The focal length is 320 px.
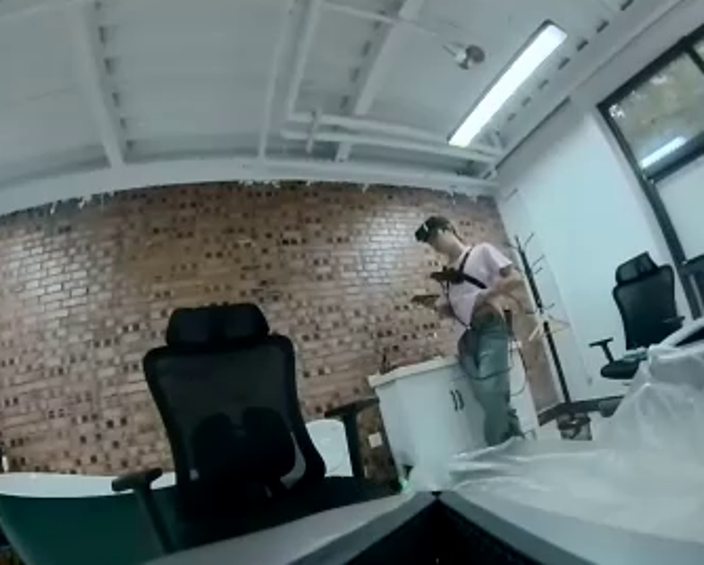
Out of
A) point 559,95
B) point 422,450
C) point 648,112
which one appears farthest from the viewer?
point 559,95

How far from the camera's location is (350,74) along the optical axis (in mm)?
2309

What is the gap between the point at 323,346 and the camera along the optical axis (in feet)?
7.161

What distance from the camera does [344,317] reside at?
2.306m

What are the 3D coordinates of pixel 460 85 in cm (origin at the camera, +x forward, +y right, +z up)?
(241.0, 80.1, 167.0)

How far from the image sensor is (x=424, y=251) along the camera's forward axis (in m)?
2.745

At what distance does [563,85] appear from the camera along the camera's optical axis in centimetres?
225.3

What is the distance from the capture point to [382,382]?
6.319ft

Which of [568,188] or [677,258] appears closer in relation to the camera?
[677,258]

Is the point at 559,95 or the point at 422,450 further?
the point at 559,95

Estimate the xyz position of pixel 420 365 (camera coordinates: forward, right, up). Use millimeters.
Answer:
(1753, 382, -475)

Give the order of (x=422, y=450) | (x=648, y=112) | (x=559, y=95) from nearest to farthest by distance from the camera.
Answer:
(x=422, y=450)
(x=648, y=112)
(x=559, y=95)

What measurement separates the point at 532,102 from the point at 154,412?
3.856 metres

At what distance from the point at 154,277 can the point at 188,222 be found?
17.89 inches

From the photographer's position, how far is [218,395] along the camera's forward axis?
102.0 centimetres

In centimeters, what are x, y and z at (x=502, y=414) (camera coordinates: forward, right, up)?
(151.8, 81.7, -72.5)

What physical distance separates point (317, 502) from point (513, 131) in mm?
3443

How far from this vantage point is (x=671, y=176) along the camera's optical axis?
174.2 cm

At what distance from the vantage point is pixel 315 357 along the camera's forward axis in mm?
2136

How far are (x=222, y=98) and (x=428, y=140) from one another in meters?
1.654

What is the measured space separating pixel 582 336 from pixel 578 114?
200.5 cm

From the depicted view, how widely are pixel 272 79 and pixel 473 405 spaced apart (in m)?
2.366
